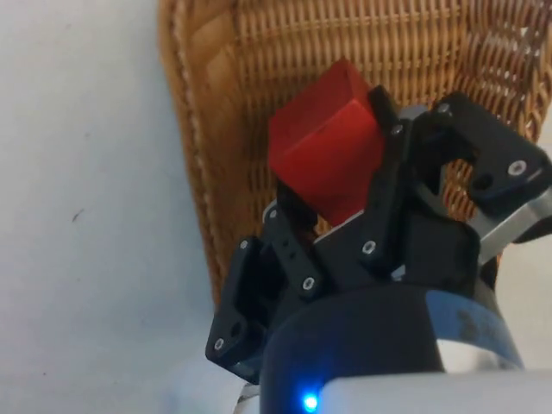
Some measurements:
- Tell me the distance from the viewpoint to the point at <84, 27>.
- 298 millimetres.
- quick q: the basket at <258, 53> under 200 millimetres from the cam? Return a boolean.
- false
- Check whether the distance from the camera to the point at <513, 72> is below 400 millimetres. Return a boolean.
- true
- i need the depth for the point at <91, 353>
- It's roughly 489 millimetres from the lens.
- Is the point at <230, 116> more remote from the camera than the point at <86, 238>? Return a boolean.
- false
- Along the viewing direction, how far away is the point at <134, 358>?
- I'd say 494 millimetres.
